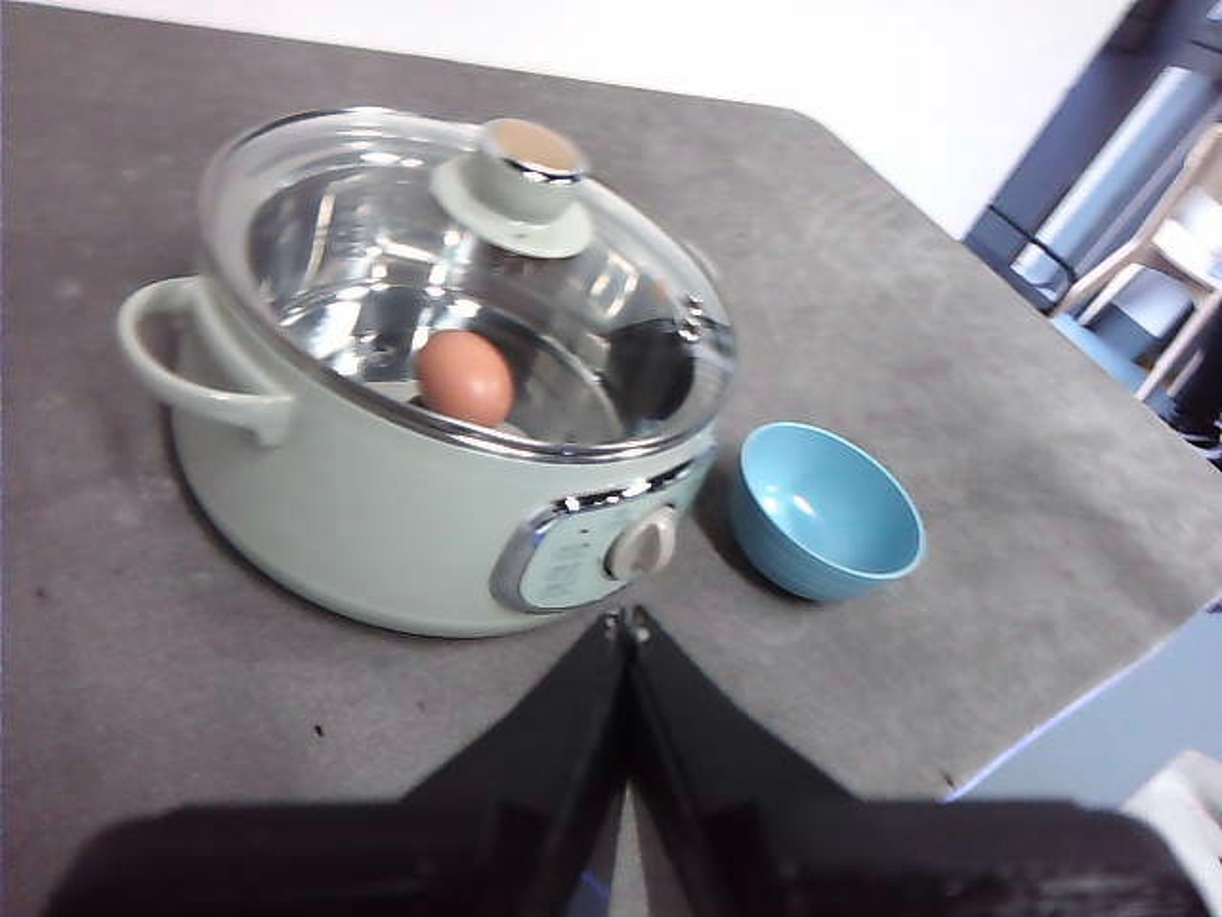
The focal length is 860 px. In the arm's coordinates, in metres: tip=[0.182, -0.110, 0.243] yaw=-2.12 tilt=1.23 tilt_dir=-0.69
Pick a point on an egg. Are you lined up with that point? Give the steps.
Egg: pixel (464, 375)
Where the gripper would land if lowered straight down: below the picture
Offset right in the picture ~ -0.022 m
Offset up in the picture ~ 0.261 m
Picture right, in the arm's axes = (cos(yaw), sin(yaw)) = (cos(-2.12), sin(-2.12)) = (-0.522, -0.853)
Picture up, in the arm's axes = (-sin(yaw), cos(yaw)) = (0.853, -0.522)
Move = offset right * picture right + offset up * picture up = -0.022 * (-0.522, -0.853) + 0.261 * (0.853, -0.522) = (0.234, -0.117) m
Goal = tip + move = (0.182, -0.110) + (0.234, -0.117) = (0.416, -0.227) m
Length of the move = sqrt(0.234**2 + (-0.117)**2) = 0.262 m
Lined up (within 0.02 m)? 0.262 >= 0.02, so no
